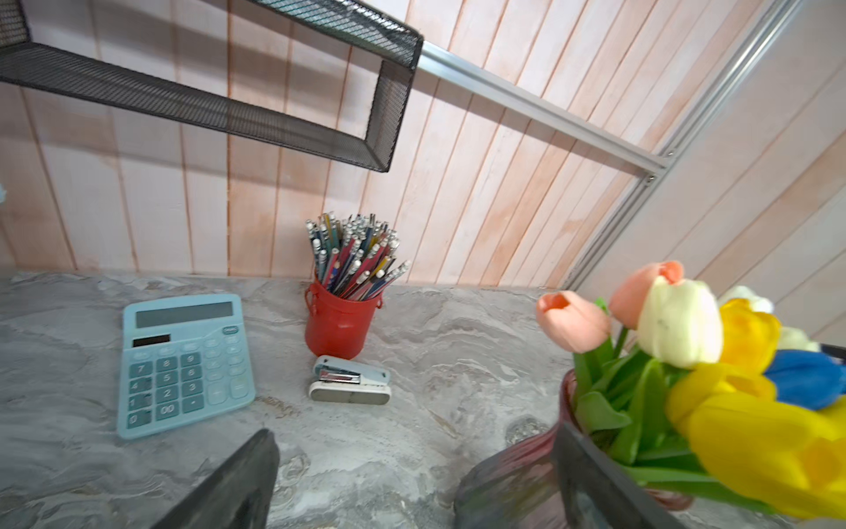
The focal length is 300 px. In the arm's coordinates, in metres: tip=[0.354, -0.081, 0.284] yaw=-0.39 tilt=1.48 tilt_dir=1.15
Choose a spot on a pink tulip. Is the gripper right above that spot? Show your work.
Pink tulip: at (574, 322)
Going straight down, the gripper lands: below the image
Offset right in the image ≈ 0.098 m
Offset up in the image ≈ 0.080 m
Image right, in the arm's axes = (cos(yaw), sin(yaw)) = (cos(-0.39), sin(-0.39)) = (0.925, -0.380)
Image up, in the arm's axes = (-sin(yaw), cos(yaw)) = (0.380, 0.925)
Move = offset right · image right + offset up · image up = 0.098 · (0.925, -0.380) + 0.080 · (0.380, 0.925) = (0.121, 0.037) m
New position = tip + move = (0.354, -0.081) + (0.121, 0.037) = (0.475, -0.044) m
Distance to move = √(0.121² + 0.037²) = 0.127 m
Lined up (within 0.02 m)? 0.127 ≥ 0.02, so no
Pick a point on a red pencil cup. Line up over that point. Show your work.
Red pencil cup: at (339, 318)
Going straight down, the gripper lands: below the image
Offset right in the image ≈ -0.043 m
Offset up in the image ≈ 0.237 m
Image right, in the arm's axes = (cos(yaw), sin(yaw)) = (cos(-0.39), sin(-0.39)) = (0.925, -0.380)
Image up, in the arm's axes = (-sin(yaw), cos(yaw)) = (0.380, 0.925)
Move = offset right · image right + offset up · image up = -0.043 · (0.925, -0.380) + 0.237 · (0.380, 0.925) = (0.050, 0.236) m
New position = tip + move = (0.354, -0.081) + (0.050, 0.236) = (0.404, 0.155) m
Distance to move = √(0.050² + 0.236²) = 0.241 m
Lined up to begin with (within 0.02 m)? 0.241 ≥ 0.02, so no
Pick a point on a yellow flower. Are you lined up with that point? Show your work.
Yellow flower: at (750, 329)
Going straight down, the gripper lands: below the image
Offset right in the image ≈ 0.153 m
Offset up in the image ≈ 0.051 m
Image right, in the arm's axes = (cos(yaw), sin(yaw)) = (cos(-0.39), sin(-0.39)) = (0.925, -0.380)
Image up, in the arm's axes = (-sin(yaw), cos(yaw)) = (0.380, 0.925)
Move = offset right · image right + offset up · image up = 0.153 · (0.925, -0.380) + 0.051 · (0.380, 0.925) = (0.161, -0.011) m
New position = tip + move = (0.354, -0.081) + (0.161, -0.011) = (0.515, -0.092) m
Distance to move = √(0.161² + (-0.011)²) = 0.161 m
Lined up (within 0.02 m)? 0.161 ≥ 0.02, so no
